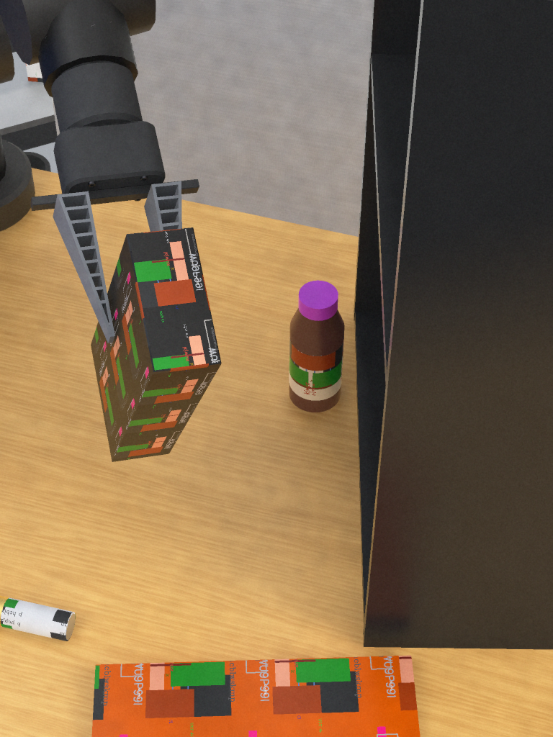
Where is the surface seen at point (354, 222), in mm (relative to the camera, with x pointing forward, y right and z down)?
(1764, 93, -174)

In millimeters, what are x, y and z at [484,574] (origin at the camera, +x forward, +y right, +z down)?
(980, 138, 136)

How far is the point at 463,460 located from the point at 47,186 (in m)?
0.622

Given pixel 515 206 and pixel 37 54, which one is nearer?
pixel 515 206

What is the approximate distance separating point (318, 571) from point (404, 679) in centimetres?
11.4

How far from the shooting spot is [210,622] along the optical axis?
106.4 cm

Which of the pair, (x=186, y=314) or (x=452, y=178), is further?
(x=186, y=314)

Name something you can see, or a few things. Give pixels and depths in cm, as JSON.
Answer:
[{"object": "bottle", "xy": [316, 348], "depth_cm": 113.5}]

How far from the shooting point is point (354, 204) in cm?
174.3

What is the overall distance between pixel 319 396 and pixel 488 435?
322 mm

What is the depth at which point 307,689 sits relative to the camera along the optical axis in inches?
39.83

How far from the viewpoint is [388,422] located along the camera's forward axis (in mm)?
862

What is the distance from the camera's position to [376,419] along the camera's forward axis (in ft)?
3.851

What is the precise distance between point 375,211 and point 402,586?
320 mm

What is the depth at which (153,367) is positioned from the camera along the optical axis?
820mm

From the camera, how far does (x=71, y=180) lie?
3.052 ft

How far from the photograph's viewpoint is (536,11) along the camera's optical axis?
2.122 feet

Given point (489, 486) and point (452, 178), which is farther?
point (489, 486)
